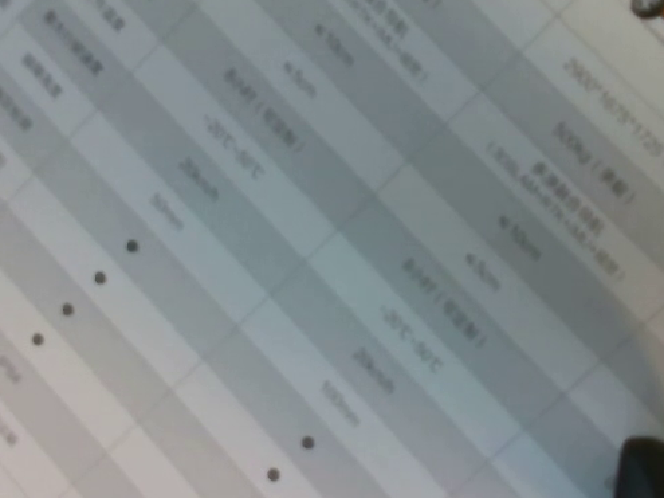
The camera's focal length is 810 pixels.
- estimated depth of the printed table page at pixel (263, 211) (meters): 0.135
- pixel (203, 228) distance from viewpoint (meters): 0.137
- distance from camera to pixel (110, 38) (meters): 0.144
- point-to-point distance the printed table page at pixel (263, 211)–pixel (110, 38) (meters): 0.041
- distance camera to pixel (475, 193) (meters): 0.128
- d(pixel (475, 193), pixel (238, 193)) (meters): 0.039
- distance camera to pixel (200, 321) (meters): 0.136
